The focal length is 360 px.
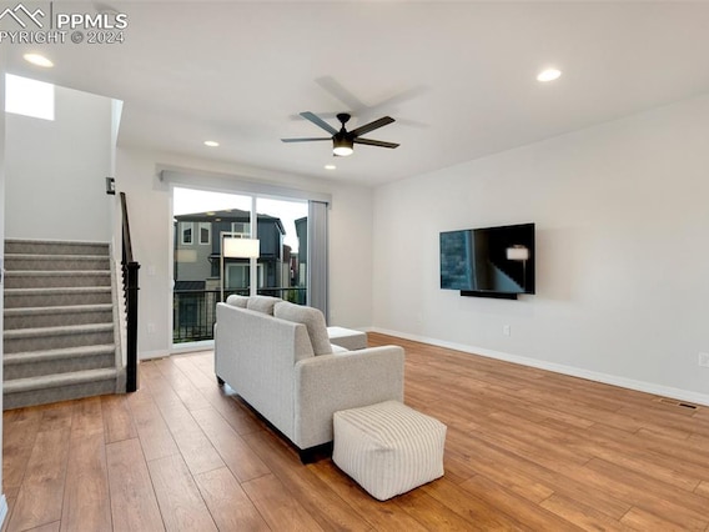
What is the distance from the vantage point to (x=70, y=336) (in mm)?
3787

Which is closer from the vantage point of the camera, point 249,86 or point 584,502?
point 584,502

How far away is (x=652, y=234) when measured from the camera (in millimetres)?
3404

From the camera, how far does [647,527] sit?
1.62 metres

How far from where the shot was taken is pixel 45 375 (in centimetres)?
348

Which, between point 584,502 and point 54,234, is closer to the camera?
point 584,502

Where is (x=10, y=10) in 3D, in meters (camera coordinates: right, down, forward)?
(-2.06, -1.53, 2.29)

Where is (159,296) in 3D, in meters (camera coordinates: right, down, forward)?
(-2.55, 0.40, 4.92)

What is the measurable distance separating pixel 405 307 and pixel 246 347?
3.69 m

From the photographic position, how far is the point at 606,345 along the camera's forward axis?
3.71 metres

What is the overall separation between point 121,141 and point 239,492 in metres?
4.34

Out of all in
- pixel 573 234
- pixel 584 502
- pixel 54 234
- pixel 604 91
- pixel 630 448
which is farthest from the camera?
pixel 54 234

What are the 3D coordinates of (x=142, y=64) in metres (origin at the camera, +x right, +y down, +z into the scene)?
(-1.57, -1.51, 2.81)

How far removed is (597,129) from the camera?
3.79m

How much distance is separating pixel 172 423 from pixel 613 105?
469 centimetres

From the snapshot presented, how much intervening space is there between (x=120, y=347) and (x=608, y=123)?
5.53 m

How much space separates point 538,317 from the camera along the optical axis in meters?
4.30

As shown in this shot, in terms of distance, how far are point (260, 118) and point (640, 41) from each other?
320 cm

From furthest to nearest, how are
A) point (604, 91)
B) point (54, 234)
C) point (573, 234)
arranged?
point (54, 234)
point (573, 234)
point (604, 91)

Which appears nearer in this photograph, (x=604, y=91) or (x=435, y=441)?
(x=435, y=441)

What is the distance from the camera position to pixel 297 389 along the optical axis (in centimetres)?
219

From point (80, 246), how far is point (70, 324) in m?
1.50

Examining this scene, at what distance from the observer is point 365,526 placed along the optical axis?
5.48ft
